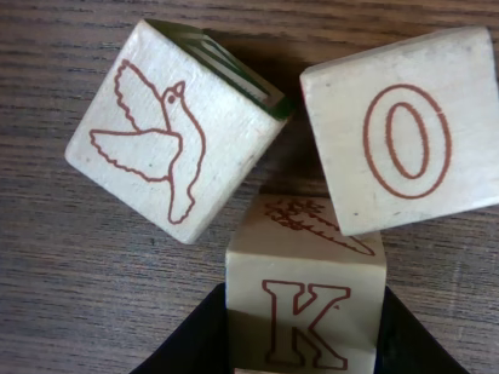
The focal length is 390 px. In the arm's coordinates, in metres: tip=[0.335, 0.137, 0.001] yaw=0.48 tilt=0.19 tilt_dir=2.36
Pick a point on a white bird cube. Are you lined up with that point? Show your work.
White bird cube: at (183, 121)
Spot straight below the gripper: (301, 302)
Offset right in the picture ≈ -0.018 m
Offset up in the picture ≈ 0.047 m
Picture right, in the arm's axes = (cos(yaw), sin(yaw)) = (cos(0.48), sin(0.48)) = (0.887, 0.462)
Picture up, in the arm's axes = (-sin(yaw), cos(yaw)) = (-0.462, 0.887)
Move = offset right · picture right + offset up · picture up = -0.018 · (0.887, 0.462) + 0.047 · (-0.462, 0.887) = (-0.038, 0.033) m
Goal = tip + move = (0.335, 0.137) + (-0.038, 0.033) = (0.297, 0.170) m
Length of the move = √((-0.038)² + 0.033²) = 0.050 m
Lined up (within 0.02 m)? 0.050 ≥ 0.02, so no
